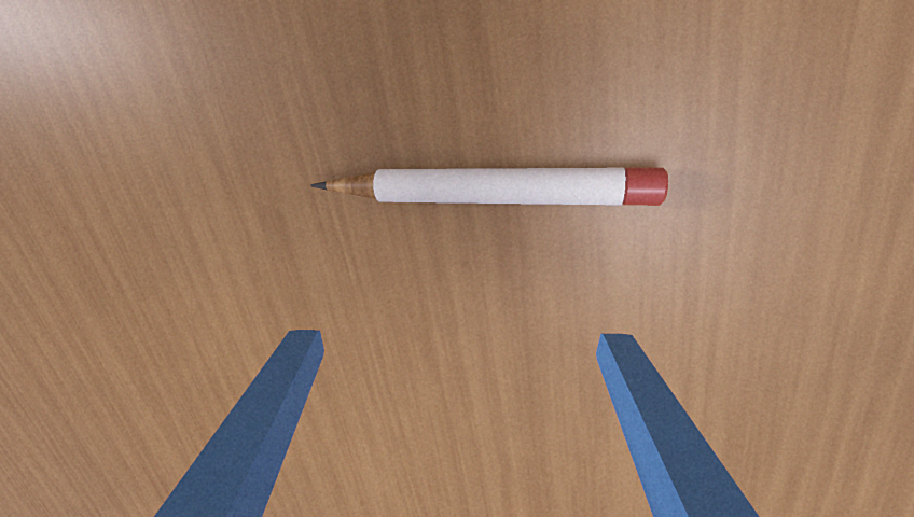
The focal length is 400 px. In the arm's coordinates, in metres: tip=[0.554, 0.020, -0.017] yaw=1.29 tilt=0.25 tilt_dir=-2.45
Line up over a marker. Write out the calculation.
Marker: at (510, 185)
Going straight down, the gripper lands at: (498, 239)
Error right in the image ≈ 0.005 m
Error up in the image ≈ 0.025 m
Image right, in the arm's axes = (cos(yaw), sin(yaw)) = (cos(1.29), sin(1.29)) = (0.277, 0.961)
Image up, in the arm's axes = (-sin(yaw), cos(yaw)) = (-0.961, 0.277)
Move = error right * image right + error up * image up = 0.005 * (0.277, 0.961) + 0.025 * (-0.961, 0.277) = (-0.023, 0.012) m
New position = tip + move = (0.554, 0.020) + (-0.023, 0.012) = (0.531, 0.032) m
Length of the move = sqrt((-0.023)^2 + 0.012^2) = 0.026 m
Lined up before moving (within 0.02 m)? 0.026 >= 0.02, so no
